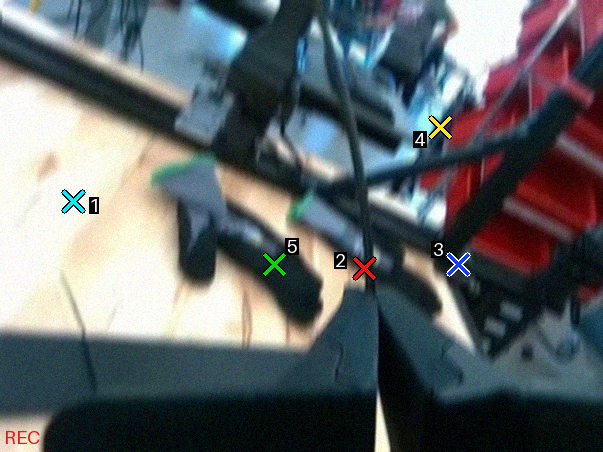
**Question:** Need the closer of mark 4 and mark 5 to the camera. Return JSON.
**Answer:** {"result": "mark 5"}

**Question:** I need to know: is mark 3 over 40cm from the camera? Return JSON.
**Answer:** {"result": true}

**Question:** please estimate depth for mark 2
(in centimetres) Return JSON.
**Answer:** {"result_cm": 53.7}

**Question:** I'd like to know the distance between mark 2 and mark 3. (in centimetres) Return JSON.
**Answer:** {"result_cm": 23.1}

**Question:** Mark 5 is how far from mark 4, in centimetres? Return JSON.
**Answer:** {"result_cm": 277.8}

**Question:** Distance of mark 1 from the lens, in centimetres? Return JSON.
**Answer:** {"result_cm": 39.0}

